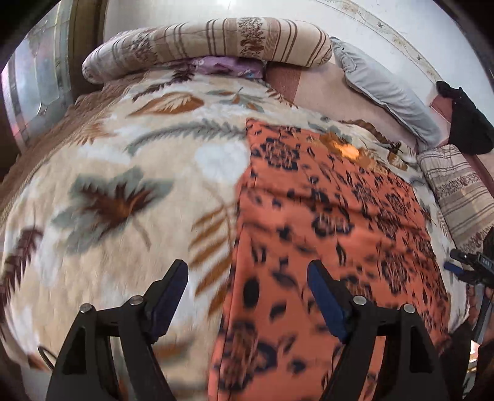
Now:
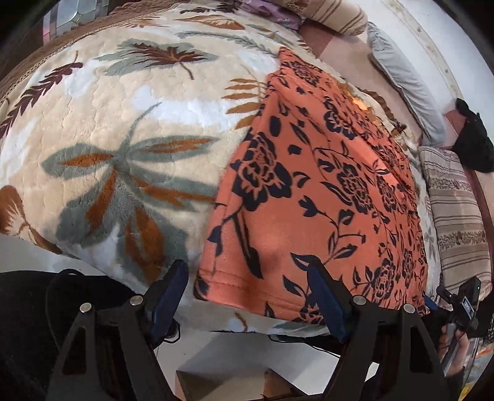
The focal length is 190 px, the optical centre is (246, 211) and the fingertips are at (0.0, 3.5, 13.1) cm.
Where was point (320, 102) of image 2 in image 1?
[304, 204]
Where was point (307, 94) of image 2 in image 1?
[287, 204]
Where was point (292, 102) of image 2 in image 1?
[270, 228]
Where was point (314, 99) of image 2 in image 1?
[297, 204]
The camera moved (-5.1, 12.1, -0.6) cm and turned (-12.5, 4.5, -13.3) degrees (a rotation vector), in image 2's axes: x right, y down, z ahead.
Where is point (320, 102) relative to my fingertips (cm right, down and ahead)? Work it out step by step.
Same point in image 1: (304, 204)
Lens distortion: too large to triangulate
Estimated depth ≈ 22.7 cm
Right of the camera ≈ 10.6 cm
Down from the camera ≈ -15.8 cm
Offset = (right, down, depth) - fingertips = (10.6, -15.8, 22.7) - (0.0, 3.5, 13.1) = (10.6, -19.3, 9.6) cm
Between the fingers? no
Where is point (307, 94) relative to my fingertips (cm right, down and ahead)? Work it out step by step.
Same point in image 1: (287, 204)
Lens distortion: too large to triangulate
Estimated depth ≈ 22.3 cm
Right of the camera ≈ 8.7 cm
Down from the camera ≈ -16.7 cm
Offset = (right, down, depth) - fingertips = (8.7, -16.7, 22.3) - (0.0, 3.5, 13.1) = (8.7, -20.2, 9.2) cm
Between the fingers? no
